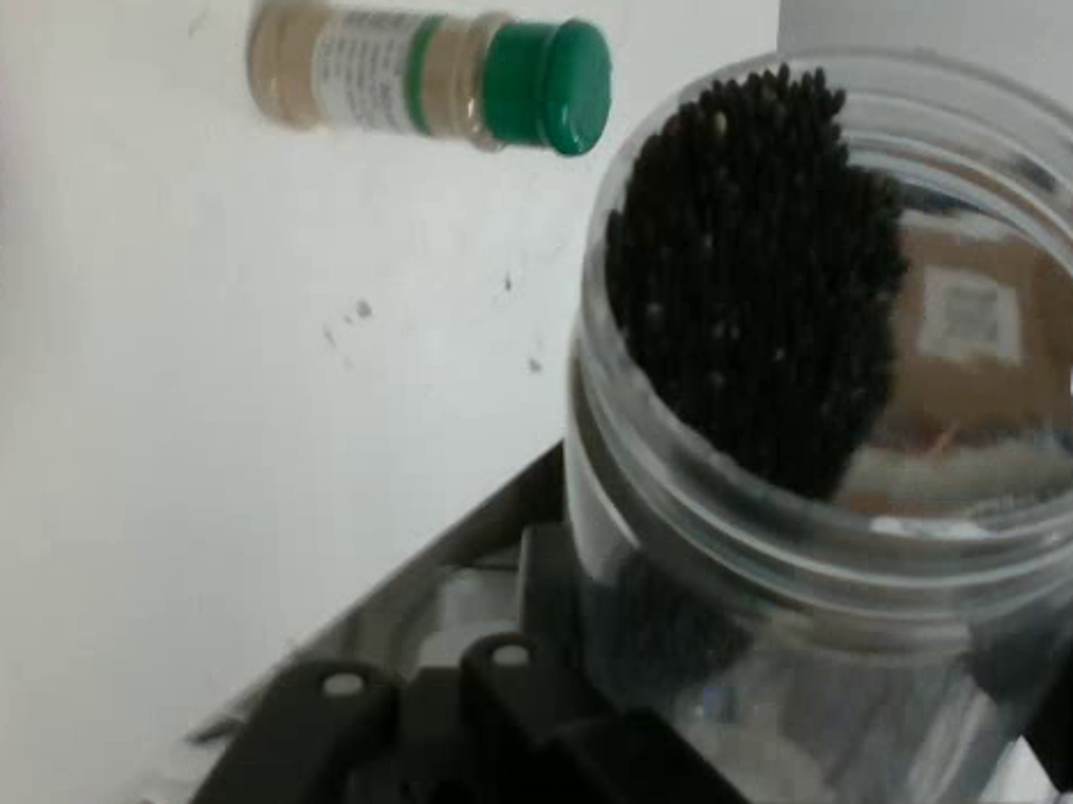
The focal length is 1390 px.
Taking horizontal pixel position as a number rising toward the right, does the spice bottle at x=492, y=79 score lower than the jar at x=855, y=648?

Yes

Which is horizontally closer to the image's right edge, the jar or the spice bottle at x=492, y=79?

The jar

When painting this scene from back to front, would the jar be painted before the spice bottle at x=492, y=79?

No

